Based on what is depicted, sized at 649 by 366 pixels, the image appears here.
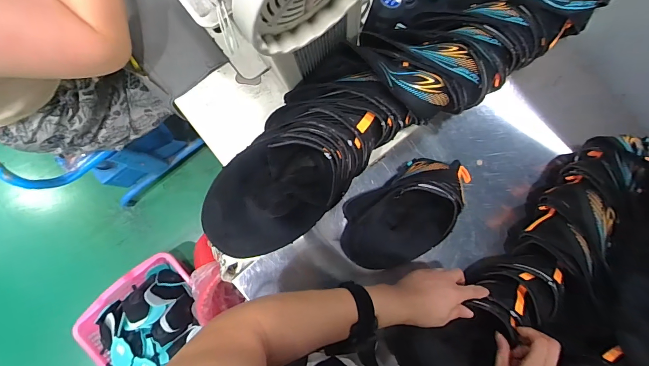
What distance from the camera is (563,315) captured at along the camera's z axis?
59.1 cm

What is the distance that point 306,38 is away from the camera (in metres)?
0.279

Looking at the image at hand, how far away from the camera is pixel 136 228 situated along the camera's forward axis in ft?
4.414

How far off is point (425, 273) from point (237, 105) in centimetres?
39.2

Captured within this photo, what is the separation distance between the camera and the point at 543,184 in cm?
66.4

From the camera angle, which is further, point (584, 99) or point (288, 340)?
point (584, 99)

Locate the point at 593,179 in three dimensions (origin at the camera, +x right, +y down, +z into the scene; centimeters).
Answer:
(43.6, -0.6, 57.3)

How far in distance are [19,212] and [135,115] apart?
997 mm

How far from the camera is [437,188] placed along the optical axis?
20.56 inches

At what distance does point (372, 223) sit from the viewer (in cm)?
57.9

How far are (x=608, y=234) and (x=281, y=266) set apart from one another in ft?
1.696

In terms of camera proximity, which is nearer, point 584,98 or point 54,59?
point 54,59

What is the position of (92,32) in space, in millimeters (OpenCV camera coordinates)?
(-303, -197, 462)

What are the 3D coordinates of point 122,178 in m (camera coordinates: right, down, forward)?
(-0.626, -0.012, 1.093)

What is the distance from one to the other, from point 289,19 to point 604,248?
1.929ft

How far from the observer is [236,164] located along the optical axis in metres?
0.465

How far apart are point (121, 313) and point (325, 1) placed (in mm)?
1182

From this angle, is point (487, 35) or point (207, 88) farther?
point (207, 88)

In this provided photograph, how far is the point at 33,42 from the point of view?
1.367 feet

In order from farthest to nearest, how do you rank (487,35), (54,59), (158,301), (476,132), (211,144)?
1. (158,301)
2. (476,132)
3. (211,144)
4. (487,35)
5. (54,59)

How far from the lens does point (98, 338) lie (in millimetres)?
1113

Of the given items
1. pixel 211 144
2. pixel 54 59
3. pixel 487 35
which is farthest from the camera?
pixel 211 144

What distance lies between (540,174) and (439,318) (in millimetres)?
374
